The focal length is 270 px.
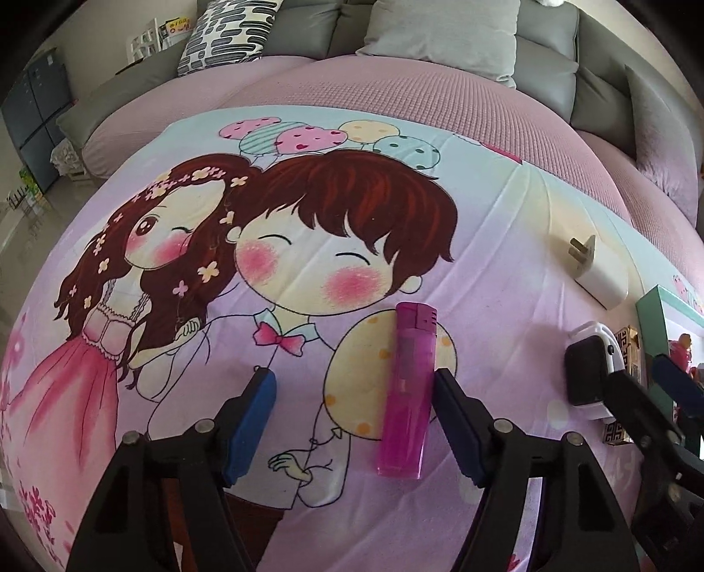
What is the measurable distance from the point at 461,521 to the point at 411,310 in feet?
0.347

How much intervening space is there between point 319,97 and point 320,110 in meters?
0.084

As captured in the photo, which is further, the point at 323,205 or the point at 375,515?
the point at 323,205

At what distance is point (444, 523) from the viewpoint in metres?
0.085

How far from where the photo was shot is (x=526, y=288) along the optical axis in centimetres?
13.9

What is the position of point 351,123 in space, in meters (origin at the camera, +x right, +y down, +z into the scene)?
(0.001, -0.181, 0.229)

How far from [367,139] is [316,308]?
0.168m

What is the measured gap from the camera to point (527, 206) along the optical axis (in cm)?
17.5

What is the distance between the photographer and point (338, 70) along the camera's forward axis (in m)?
0.374

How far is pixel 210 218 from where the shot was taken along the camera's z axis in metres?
0.157

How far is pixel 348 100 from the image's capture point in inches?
11.45

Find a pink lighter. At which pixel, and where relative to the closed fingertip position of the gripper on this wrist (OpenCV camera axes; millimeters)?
(407, 392), offset (24, 2, -24)

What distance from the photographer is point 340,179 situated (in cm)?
17.5

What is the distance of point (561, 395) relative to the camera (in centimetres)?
11.0

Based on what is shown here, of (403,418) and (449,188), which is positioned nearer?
(403,418)

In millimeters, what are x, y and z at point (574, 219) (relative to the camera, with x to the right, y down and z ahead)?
(204, -76, 175)

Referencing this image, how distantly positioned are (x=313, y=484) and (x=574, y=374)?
145 mm
